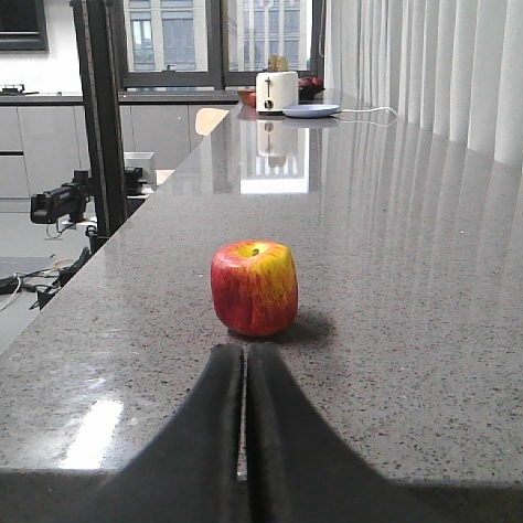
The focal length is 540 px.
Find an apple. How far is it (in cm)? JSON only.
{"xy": [255, 287], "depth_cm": 38.1}
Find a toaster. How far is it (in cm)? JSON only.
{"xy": [275, 91], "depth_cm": 216.6}
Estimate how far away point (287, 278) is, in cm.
38.7
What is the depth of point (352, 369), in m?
0.360
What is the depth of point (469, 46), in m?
1.307
